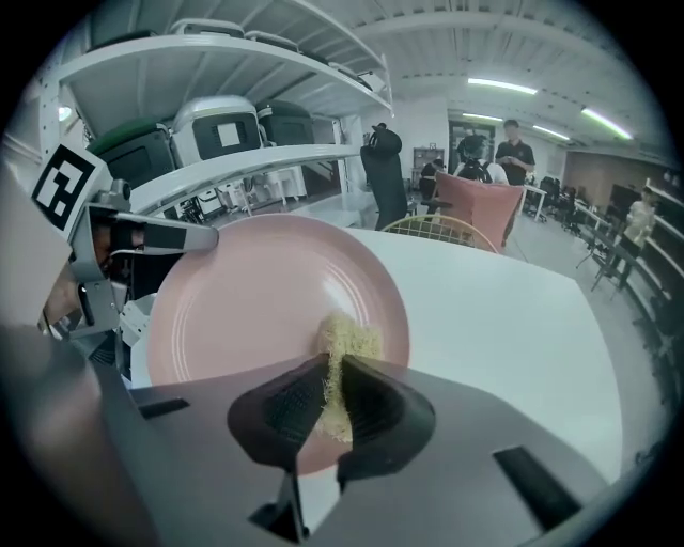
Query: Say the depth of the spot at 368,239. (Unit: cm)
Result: About 38.2 centimetres
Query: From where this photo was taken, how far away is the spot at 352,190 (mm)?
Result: About 1756 millimetres
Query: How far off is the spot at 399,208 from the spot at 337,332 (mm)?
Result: About 1173 millimetres
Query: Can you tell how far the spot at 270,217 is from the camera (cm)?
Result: About 16.9 centimetres
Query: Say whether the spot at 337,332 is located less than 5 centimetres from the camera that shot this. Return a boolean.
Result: False
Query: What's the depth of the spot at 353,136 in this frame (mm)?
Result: About 1396 millimetres
